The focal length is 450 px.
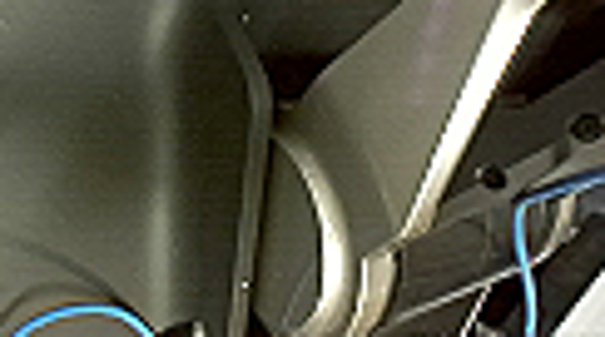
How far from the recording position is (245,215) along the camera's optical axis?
0.21 m

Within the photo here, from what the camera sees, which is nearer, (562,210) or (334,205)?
(334,205)

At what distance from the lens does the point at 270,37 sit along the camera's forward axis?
0.27 meters

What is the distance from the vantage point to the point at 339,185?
182mm

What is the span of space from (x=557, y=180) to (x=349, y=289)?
84 mm

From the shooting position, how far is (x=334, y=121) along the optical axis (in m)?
0.18

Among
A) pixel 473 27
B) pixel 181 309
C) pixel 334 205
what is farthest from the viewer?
pixel 181 309

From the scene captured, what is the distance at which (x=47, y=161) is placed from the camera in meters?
0.18

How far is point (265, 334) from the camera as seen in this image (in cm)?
28.0

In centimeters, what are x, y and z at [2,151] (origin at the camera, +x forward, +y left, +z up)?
(17.1, 12.4, 0.7)

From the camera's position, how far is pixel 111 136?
0.20 metres

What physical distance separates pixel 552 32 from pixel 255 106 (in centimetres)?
10.8

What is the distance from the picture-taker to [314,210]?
18.7 centimetres

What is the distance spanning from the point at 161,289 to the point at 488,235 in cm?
16.9

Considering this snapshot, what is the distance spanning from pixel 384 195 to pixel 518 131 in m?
0.05

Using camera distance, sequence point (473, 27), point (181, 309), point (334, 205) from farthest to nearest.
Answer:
1. point (181, 309)
2. point (334, 205)
3. point (473, 27)

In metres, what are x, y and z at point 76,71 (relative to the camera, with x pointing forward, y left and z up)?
(0.182, 0.097, 0.042)

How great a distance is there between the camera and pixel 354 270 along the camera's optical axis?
181mm

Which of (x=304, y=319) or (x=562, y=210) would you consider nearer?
(x=304, y=319)

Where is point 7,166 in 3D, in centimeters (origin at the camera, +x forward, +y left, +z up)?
(17.3, 12.3, 0.1)

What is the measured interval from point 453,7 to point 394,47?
0.02 m

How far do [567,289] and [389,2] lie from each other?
3.117ft
